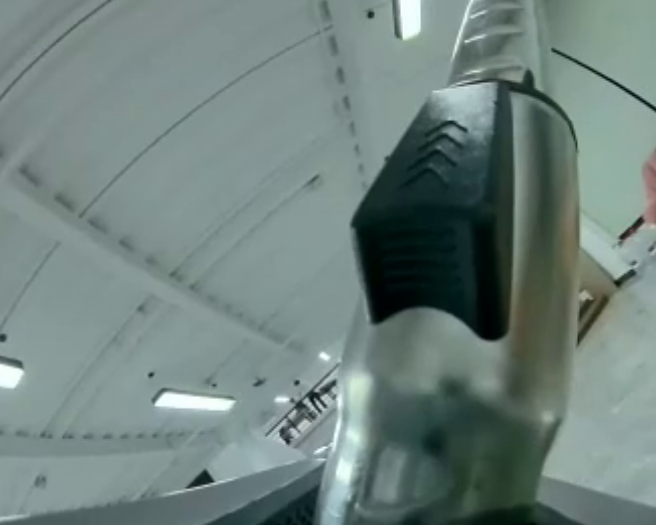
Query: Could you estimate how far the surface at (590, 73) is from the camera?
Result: The distance from the camera to the surface at (590, 73) is 2.15 m.
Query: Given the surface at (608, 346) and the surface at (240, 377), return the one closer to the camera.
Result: The surface at (608, 346) and the surface at (240, 377) differ in depth, and the closer of them is the surface at (608, 346).
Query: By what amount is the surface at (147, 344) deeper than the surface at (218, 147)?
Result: From the camera, the surface at (147, 344) is more distant than the surface at (218, 147) by 0.52 m.
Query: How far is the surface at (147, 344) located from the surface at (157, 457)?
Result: The surface at (147, 344) and the surface at (157, 457) are 2.26 m apart.
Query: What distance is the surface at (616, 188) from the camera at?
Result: The range from the camera to the surface at (616, 188) is 2.56 m.
